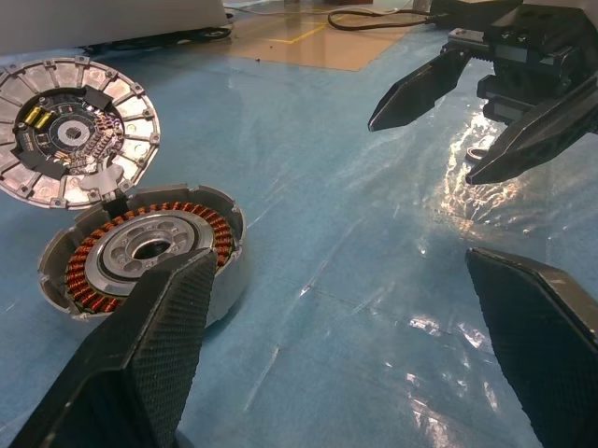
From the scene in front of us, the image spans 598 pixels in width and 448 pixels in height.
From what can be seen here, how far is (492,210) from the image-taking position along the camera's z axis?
0.773 ft

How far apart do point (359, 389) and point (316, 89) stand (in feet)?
1.173

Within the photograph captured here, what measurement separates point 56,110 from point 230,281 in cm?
14.9

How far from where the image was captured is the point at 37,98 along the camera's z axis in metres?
0.204

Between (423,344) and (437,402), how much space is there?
1.03 inches

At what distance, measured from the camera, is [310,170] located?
0.282 meters

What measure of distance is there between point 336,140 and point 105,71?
0.183 metres

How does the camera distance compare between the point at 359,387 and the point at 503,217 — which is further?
the point at 503,217

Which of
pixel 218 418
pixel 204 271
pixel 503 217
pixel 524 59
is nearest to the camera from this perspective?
pixel 204 271

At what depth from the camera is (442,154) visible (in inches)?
11.56

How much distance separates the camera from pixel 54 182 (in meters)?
0.197

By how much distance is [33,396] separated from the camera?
0.152 m

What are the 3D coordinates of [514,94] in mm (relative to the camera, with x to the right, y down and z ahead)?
(126, -78, 210)

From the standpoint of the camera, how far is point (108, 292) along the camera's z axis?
6.22 inches

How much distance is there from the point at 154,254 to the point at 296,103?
0.264 m

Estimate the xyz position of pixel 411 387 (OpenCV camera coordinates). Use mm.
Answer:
(46, 65, 147)

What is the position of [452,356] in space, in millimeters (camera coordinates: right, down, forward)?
(67, 56, 157)

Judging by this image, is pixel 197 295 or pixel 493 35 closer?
pixel 197 295

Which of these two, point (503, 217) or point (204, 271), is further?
point (503, 217)

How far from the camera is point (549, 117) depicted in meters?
0.166

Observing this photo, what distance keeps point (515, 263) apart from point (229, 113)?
34.6cm

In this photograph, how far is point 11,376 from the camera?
0.160m

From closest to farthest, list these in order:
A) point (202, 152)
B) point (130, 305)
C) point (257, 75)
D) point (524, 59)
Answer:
point (130, 305), point (524, 59), point (202, 152), point (257, 75)
